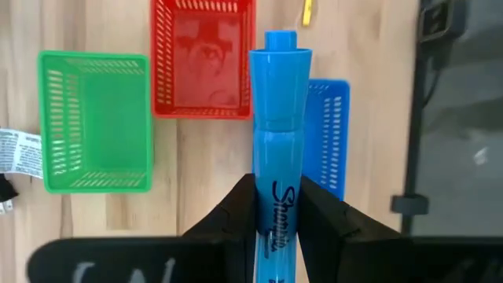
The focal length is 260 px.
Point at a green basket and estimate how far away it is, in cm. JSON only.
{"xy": [95, 118], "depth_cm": 32.4}
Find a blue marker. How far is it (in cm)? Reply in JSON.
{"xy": [279, 118], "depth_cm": 7.5}
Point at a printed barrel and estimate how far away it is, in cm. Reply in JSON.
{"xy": [277, 197], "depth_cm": 8.3}
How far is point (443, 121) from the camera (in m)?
0.379
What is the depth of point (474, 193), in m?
0.396
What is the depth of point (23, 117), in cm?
31.6
